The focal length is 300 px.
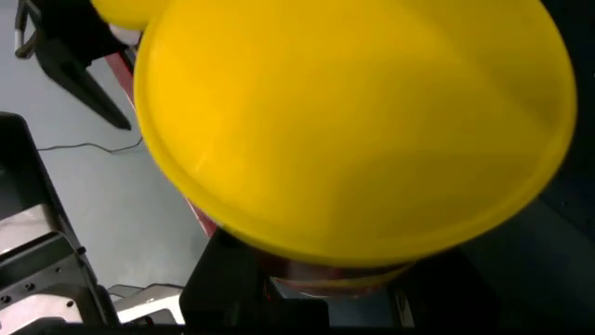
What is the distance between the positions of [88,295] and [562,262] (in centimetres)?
54.0

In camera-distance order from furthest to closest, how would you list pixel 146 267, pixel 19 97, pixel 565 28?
pixel 19 97, pixel 146 267, pixel 565 28

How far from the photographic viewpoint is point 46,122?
1429 mm

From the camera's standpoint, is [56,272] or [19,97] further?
[19,97]

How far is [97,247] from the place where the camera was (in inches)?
46.88

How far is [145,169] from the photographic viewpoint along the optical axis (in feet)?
4.319

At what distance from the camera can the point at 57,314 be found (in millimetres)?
368

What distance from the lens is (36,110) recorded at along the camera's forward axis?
1.455 metres

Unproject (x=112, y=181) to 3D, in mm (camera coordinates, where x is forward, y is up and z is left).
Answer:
(1307, -67, 793)

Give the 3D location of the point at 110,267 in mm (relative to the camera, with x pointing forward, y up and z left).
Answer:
(1155, -386, 709)

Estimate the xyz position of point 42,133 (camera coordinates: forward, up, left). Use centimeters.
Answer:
(140.4, 15.2, 117.7)

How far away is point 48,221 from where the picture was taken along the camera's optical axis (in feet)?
1.367

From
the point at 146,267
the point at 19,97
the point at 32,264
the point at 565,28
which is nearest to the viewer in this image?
the point at 565,28

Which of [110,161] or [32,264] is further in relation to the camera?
[110,161]

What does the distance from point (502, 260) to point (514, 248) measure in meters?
0.017

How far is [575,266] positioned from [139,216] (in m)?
1.309

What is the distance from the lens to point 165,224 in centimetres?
120.6

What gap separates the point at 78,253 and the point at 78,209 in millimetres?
1023

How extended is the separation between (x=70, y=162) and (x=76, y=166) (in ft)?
0.128

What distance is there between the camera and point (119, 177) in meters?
1.312

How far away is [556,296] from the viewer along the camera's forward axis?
272 mm

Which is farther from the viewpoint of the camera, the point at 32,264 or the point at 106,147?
the point at 106,147

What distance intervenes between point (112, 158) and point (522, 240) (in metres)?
1.488
